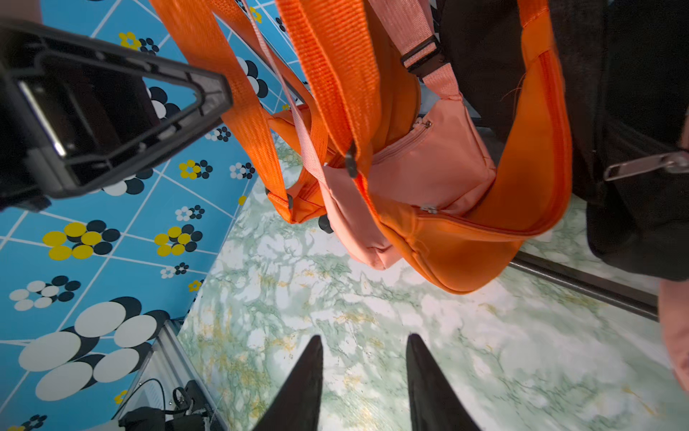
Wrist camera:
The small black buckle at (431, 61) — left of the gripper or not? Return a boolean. False
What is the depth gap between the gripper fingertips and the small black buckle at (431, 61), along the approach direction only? 28 cm
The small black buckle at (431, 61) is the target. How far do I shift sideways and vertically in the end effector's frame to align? Right: 9 cm; up: 11 cm
